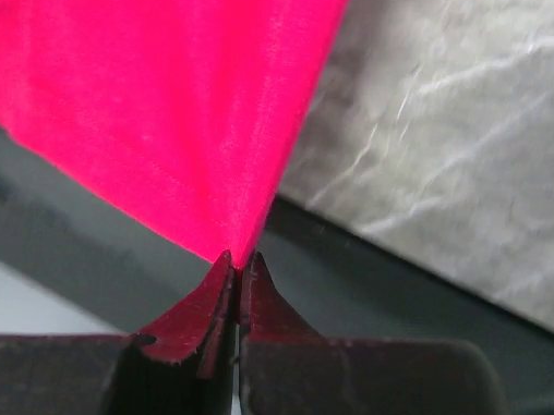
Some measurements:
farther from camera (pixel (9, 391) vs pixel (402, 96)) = pixel (402, 96)
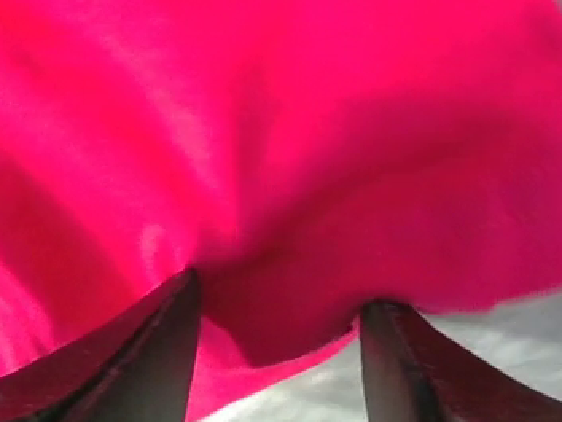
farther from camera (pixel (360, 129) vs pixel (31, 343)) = pixel (31, 343)
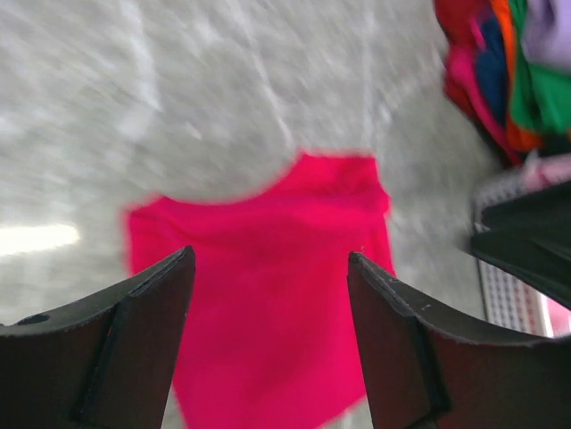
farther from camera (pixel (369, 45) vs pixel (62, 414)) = pixel (369, 45)
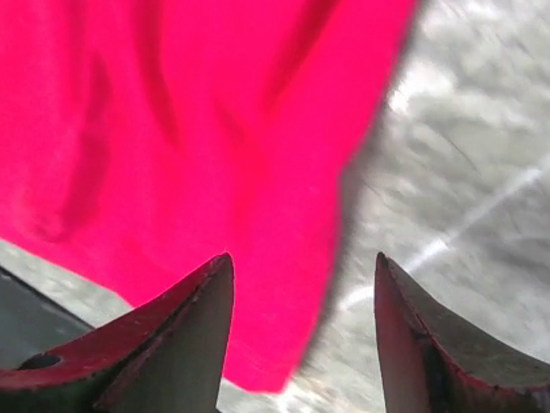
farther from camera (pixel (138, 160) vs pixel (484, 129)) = pixel (138, 160)
